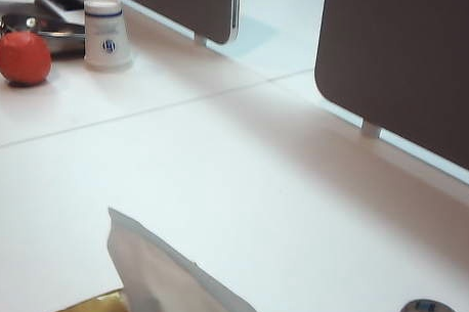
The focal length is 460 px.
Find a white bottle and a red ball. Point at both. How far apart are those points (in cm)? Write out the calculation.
White bottle: pixel (107, 41), depth ~ 70.4 cm
Red ball: pixel (20, 53), depth ~ 63.1 cm
Gap in the image plane ~ 10.4 cm
Depth gap = 70.4 - 63.1 = 7.3 cm
Distance = sqrt(gap in the image plane**2 + depth gap**2) = sqrt(10.4**2 + 7.3**2) = 12.7 cm
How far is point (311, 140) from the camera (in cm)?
57.2
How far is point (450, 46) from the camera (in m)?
0.457
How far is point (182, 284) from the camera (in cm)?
23.2
